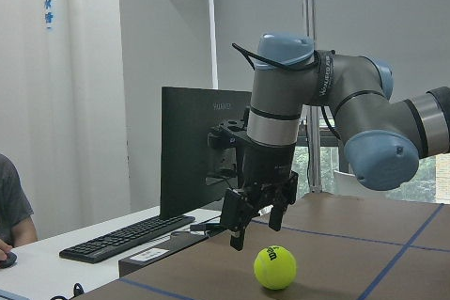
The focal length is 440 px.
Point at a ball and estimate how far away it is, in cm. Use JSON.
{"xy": [274, 266], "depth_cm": 67.7}
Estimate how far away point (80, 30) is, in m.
2.420
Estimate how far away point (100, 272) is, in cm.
106.6
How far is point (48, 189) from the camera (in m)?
2.471
